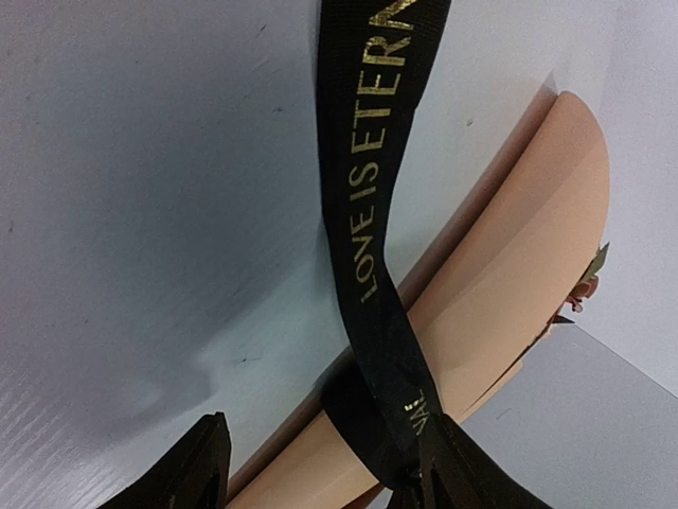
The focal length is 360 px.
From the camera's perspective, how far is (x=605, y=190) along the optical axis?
0.154m

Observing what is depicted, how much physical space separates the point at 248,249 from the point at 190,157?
2.9 centimetres

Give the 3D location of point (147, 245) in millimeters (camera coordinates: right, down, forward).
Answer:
(-36, 0, 65)

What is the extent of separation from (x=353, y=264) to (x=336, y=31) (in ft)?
0.216

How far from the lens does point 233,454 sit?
0.135 metres

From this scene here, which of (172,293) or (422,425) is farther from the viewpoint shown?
(422,425)

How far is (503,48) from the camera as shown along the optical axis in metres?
0.120

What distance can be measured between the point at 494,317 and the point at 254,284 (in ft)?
0.366

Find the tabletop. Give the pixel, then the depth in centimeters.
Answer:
(159,212), 6.3 centimeters

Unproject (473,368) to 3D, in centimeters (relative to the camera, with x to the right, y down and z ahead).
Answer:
(6.6, 5.6, 15.2)

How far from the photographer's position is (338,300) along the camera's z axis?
0.380 ft

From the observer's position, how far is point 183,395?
9.4cm

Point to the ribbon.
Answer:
(366, 212)

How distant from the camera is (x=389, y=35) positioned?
0.075 metres

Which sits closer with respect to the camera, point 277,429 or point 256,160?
point 256,160

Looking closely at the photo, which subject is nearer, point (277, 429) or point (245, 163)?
point (245, 163)

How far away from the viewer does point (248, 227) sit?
8.1 cm

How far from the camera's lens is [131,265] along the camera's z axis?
0.211 feet

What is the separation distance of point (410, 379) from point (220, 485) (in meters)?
0.083
